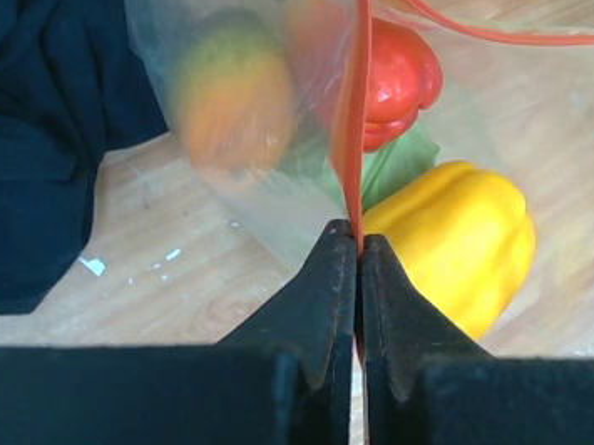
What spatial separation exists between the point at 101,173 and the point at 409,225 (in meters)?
0.181

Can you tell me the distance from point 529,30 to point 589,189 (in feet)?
0.390

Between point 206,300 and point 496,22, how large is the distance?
25.8cm

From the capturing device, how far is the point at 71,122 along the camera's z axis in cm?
32.1

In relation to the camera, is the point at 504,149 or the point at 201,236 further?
the point at 504,149

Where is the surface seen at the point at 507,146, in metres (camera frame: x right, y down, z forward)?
(0.141, -0.051, 0.424)

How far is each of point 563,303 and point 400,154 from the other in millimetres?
202

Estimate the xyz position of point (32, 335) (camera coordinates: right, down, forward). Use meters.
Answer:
(-0.137, 0.058, 0.362)

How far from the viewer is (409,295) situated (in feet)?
0.335

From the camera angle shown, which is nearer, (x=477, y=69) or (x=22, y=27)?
(x=22, y=27)

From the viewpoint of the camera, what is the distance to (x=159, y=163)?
1.223 feet

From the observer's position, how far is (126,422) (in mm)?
34

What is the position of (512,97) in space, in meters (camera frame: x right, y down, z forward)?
(0.145, -0.084, 0.424)

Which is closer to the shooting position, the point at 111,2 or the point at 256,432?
the point at 256,432

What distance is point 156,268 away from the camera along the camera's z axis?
14.75 inches

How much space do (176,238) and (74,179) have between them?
81 mm

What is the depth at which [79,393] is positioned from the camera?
3.5 cm

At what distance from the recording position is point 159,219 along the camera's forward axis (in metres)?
0.374

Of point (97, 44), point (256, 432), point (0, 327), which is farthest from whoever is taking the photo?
point (0, 327)

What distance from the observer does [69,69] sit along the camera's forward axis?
0.318 metres

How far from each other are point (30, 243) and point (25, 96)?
6.7cm

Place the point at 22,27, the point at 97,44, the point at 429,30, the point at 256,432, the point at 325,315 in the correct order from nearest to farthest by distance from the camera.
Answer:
the point at 256,432 < the point at 325,315 < the point at 22,27 < the point at 97,44 < the point at 429,30

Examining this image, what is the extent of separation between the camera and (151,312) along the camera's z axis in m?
0.375
